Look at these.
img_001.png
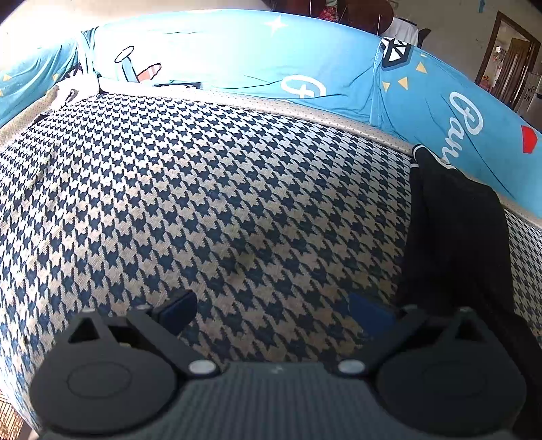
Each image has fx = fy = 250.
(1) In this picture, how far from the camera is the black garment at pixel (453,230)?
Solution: 22.7 centimetres
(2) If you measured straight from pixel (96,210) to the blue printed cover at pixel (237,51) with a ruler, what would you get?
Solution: 34.7 centimetres
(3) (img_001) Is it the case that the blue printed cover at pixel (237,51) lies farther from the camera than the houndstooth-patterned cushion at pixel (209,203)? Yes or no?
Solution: Yes
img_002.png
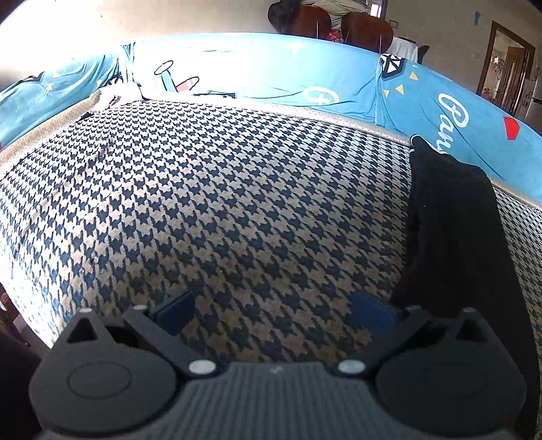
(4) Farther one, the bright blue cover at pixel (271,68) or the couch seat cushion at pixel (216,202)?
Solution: The bright blue cover
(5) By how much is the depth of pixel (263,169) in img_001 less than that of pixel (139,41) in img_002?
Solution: 20.5 centimetres
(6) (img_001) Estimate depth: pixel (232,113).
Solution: 35.7 centimetres
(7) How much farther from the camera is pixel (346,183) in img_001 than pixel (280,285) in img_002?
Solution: 7.9 centimetres
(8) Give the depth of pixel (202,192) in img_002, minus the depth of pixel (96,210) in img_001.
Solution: 6.4 centimetres
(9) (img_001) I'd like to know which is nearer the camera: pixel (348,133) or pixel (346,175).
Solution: Pixel (346,175)
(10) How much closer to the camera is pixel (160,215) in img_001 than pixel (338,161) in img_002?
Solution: 12.3 centimetres
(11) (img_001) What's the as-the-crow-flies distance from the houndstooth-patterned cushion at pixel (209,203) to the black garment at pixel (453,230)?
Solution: 26.0 centimetres
